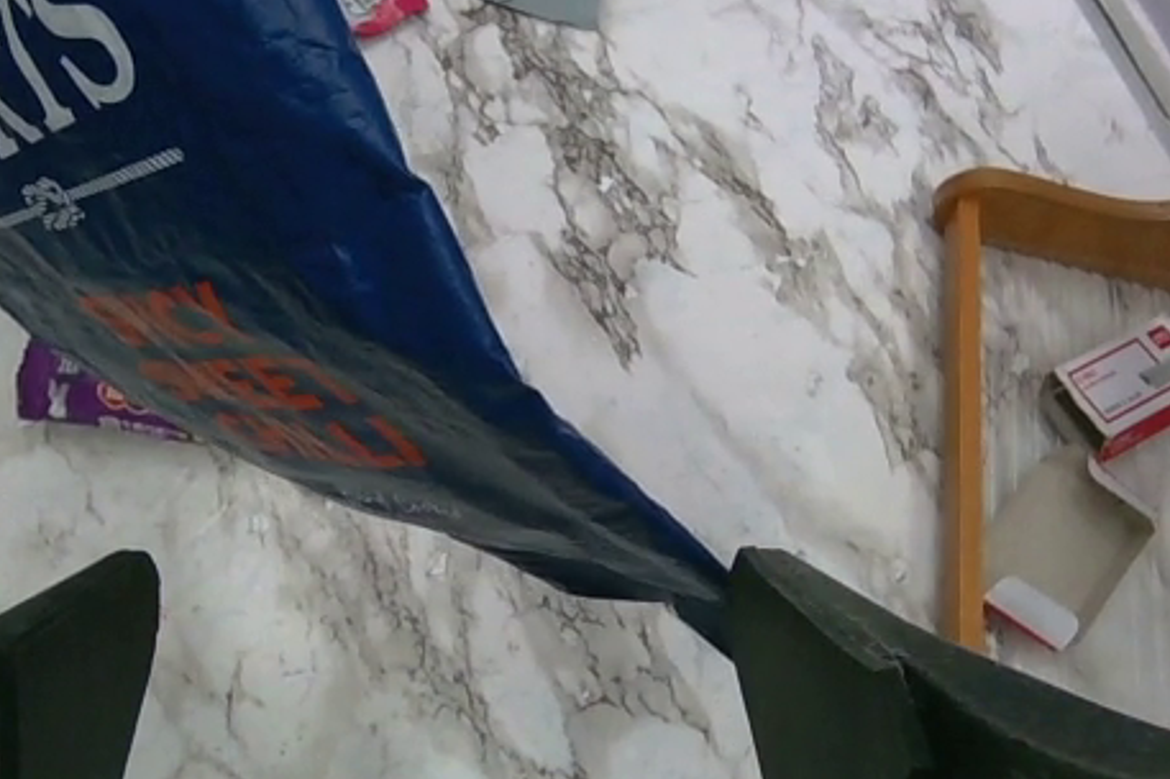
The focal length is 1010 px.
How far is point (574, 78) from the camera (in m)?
0.475
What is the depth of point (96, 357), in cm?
18.5
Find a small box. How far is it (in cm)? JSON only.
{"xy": [1140, 383], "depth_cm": 42.8}
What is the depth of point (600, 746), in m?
0.368
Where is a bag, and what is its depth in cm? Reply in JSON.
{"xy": [116, 83], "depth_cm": 12.1}
